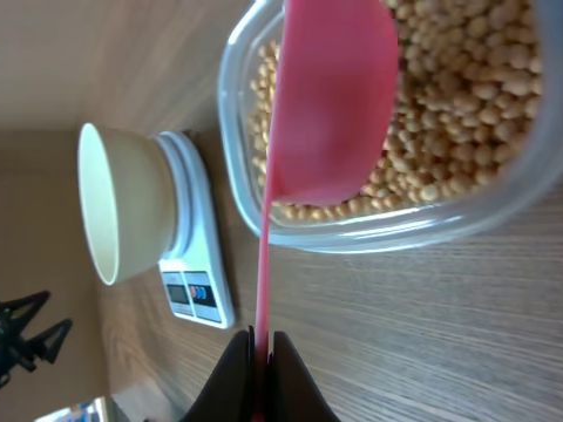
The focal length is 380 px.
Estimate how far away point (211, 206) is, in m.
0.387
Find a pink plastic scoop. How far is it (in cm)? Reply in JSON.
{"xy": [338, 53], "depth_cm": 10.4}
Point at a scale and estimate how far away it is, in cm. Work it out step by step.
Pixel: (191, 270)
Edges: (166, 131), (202, 324)
Span in the image = √((202 − 166)² + (324 − 131)²) = 196 px
Actual span ≈ 21.5 cm
Depth = focal length × actual span ÷ span in the image = 380 × 21.5 ÷ 196 = 41.7 cm
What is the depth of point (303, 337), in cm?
29.8
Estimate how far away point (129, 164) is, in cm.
34.1
